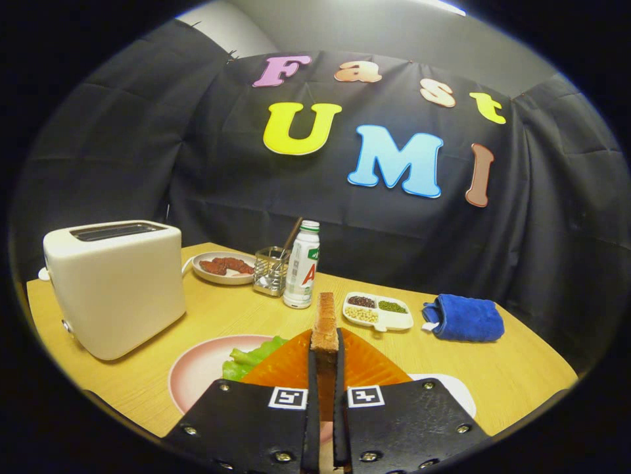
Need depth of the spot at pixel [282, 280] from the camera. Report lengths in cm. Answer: Looks like 49.6 centimetres.
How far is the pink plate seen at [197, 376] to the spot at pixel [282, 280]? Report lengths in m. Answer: They're about 0.336 metres apart.
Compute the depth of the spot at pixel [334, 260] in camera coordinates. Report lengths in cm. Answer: It's roughly 78.1 centimetres from the lens.
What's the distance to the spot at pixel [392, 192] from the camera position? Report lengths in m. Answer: It's 0.727 metres away.
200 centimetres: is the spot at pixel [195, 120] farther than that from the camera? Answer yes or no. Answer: No.
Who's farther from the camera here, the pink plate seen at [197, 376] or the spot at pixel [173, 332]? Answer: The spot at pixel [173, 332].
